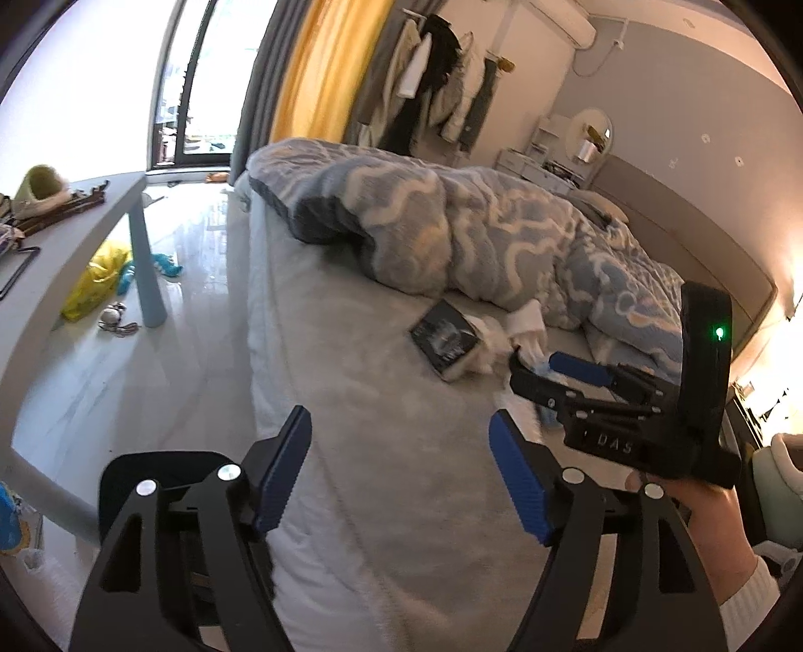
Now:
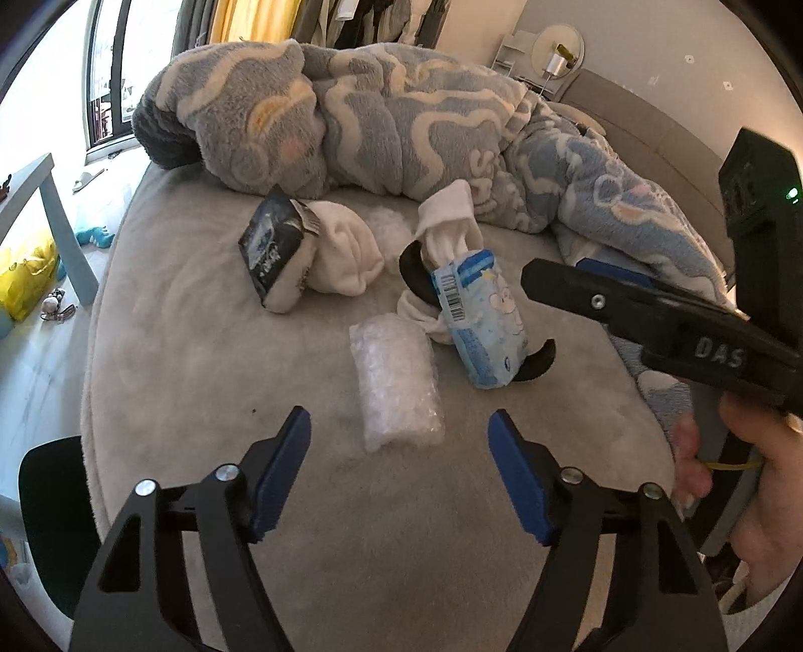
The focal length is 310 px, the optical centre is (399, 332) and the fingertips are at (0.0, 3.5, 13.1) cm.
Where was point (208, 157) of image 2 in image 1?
[380, 260]
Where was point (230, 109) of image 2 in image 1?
[406, 231]
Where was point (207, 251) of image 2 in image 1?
[384, 331]
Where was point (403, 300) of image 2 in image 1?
[508, 379]
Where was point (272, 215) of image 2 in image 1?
[453, 325]
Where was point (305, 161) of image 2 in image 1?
[438, 274]
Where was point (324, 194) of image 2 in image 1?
[440, 295]
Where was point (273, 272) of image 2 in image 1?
[454, 359]
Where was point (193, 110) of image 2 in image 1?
[378, 223]
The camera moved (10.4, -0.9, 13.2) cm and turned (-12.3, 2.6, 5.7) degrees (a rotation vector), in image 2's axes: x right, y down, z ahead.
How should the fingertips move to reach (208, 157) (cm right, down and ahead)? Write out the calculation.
In image 1: (380, 260)
Lens distortion: too large to triangulate
Depth by eye ≈ 18.2 cm
Right of the camera ≈ -15.2 cm
Down from the camera ≈ -14.0 cm
Offset = (right, down, depth) − fingertips = (-15.2, -14.0, 18.2) − (0.0, 3.5, 13.1) = (-15.2, -17.5, 5.1) cm
Between the fingers? no
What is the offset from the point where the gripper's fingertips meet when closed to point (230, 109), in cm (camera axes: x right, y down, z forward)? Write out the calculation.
In image 1: (406, 231)
Lens distortion: too large to triangulate
Depth by eye ≈ 15.8 cm
Right of the camera ≈ -12.5 cm
Down from the camera ≈ -16.5 cm
Offset = (right, down, depth) − fingertips = (-12.5, -16.5, 15.8) − (0.0, 3.5, 13.1) = (-12.5, -20.0, 2.7) cm
Between the fingers? no
